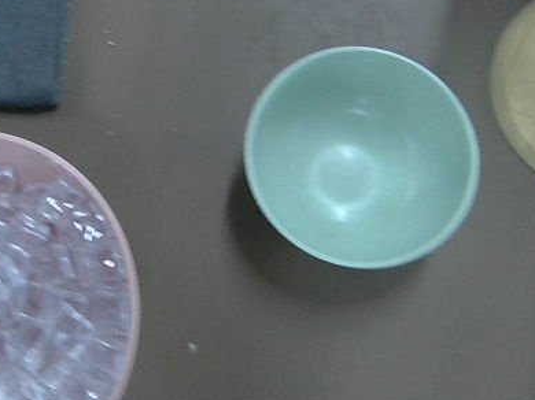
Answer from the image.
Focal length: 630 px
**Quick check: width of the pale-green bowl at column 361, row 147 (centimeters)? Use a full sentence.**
The breadth of the pale-green bowl at column 361, row 147 is about 14 cm.

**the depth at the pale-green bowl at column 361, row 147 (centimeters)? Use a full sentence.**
From the lens, the pale-green bowl at column 361, row 147 is about 42 cm away.

